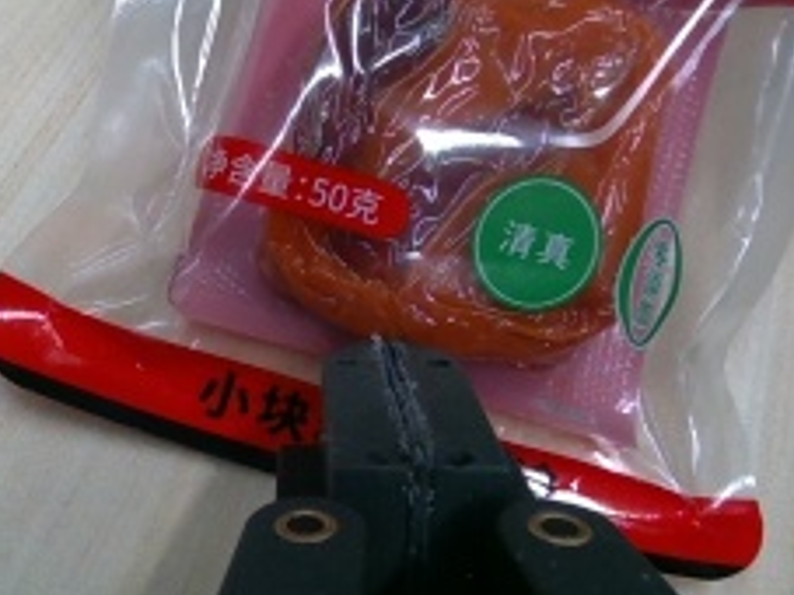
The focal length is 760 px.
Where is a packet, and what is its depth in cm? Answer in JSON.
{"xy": [459, 145], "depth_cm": 11.4}
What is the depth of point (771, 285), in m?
0.136
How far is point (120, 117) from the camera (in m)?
0.132
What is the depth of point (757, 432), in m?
0.124
